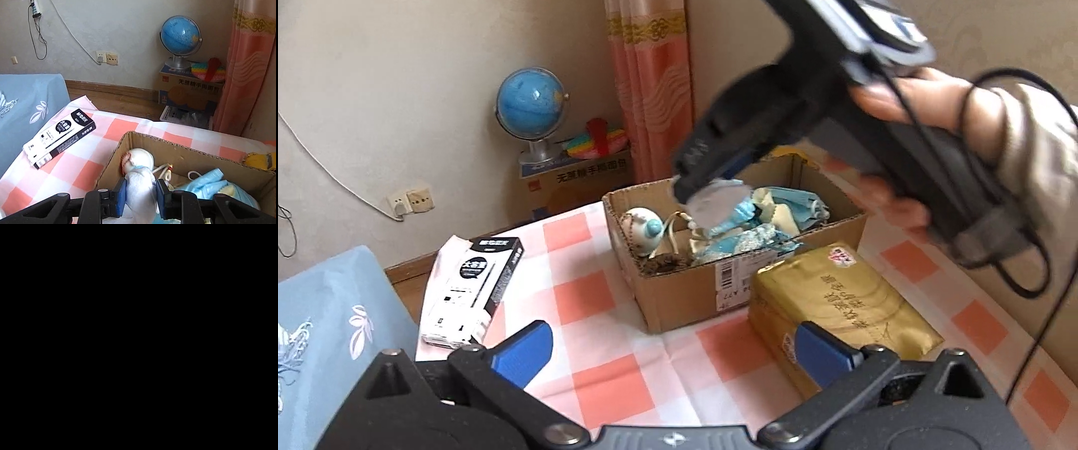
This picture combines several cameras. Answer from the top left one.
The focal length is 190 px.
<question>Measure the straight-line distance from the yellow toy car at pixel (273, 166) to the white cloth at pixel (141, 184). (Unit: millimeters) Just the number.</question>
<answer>249</answer>
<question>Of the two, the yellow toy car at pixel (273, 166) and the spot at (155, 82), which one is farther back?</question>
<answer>spot at (155, 82)</answer>
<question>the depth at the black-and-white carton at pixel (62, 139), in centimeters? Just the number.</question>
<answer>34.1</answer>
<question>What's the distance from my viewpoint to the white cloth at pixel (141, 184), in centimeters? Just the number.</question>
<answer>12.5</answer>
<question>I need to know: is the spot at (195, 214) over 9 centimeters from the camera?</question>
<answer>No.</answer>
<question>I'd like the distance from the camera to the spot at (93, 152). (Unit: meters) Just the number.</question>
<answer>0.336</answer>
